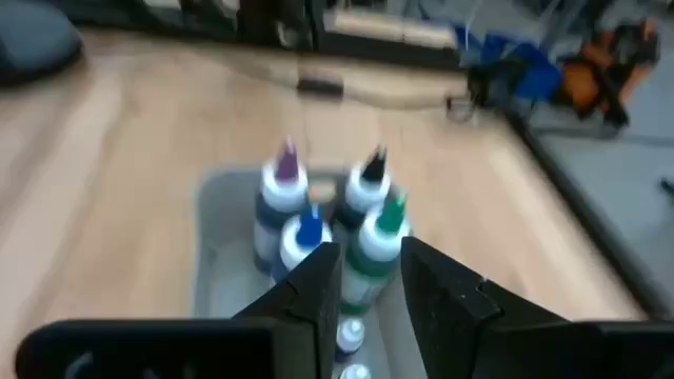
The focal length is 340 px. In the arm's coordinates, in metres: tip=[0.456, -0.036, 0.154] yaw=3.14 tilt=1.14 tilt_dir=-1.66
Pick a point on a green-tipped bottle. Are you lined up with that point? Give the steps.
Green-tipped bottle: at (380, 237)
Spot straight below the gripper: below the picture
Error right in the picture ≈ 0.025 m
Error up in the picture ≈ 0.053 m
Picture right, in the arm's axes = (cos(yaw), sin(yaw)) = (cos(3.14), sin(3.14)) = (-1.000, 0.002)
Picture up, in the arm's axes = (-sin(yaw), cos(yaw)) = (-0.002, -1.000)
Move = error right · picture right + error up · picture up = 0.025 · (-1.000, 0.002) + 0.053 · (-0.002, -1.000) = (-0.025, -0.053) m
New position = tip + move = (0.456, -0.036) + (-0.025, -0.053) = (0.431, -0.089) m
Distance to move = √((-0.025)² + (-0.053)²) = 0.059 m
Lined up (within 0.02 m)? 0.059 ≥ 0.02, so no
